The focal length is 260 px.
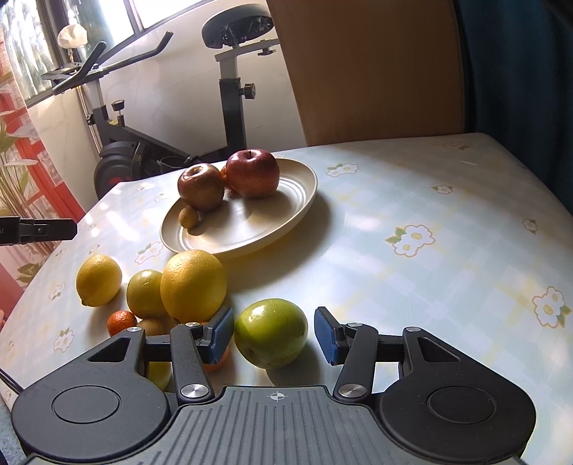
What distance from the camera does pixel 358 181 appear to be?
1.044 feet

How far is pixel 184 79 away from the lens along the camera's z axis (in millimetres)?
954

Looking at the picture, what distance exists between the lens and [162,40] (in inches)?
29.47

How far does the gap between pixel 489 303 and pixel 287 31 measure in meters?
0.465

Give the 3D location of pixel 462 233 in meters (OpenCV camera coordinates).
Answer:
(0.177, -0.015, 0.208)

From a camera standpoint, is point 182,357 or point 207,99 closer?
point 182,357

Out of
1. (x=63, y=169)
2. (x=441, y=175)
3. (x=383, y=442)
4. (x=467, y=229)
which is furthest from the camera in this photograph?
(x=63, y=169)

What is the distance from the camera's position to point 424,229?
0.226 meters

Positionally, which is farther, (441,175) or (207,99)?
(207,99)

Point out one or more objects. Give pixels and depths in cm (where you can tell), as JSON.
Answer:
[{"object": "cream plate", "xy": [287, 211]}, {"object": "green apple", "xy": [272, 333], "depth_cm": 12.6}, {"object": "lemon", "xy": [99, 274], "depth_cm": 25.1}]

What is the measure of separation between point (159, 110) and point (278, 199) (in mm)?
1111

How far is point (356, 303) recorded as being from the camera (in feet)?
0.637

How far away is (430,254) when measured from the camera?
0.204 m

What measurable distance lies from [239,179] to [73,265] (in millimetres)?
346

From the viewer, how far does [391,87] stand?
14.42 inches

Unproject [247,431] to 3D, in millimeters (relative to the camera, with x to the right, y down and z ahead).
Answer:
(-5, 37, 45)

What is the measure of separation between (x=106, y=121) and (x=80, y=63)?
0.389 m

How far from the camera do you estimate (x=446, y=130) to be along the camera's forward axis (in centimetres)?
39.0
